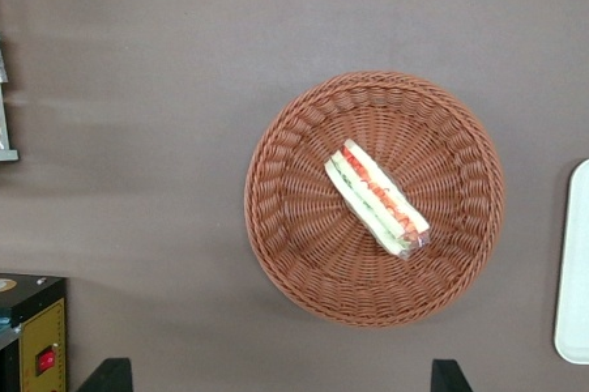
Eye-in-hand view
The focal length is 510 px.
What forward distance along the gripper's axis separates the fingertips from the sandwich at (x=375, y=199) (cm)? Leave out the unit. 37.3
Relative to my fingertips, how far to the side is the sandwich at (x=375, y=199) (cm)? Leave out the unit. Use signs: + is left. -6.9
